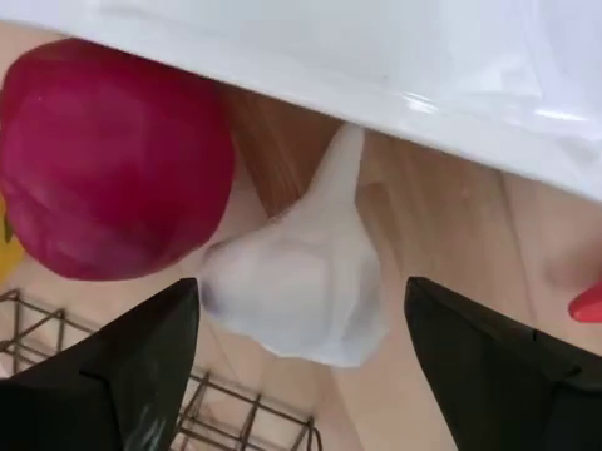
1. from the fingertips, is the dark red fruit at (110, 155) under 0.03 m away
no
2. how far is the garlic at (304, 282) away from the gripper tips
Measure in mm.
6
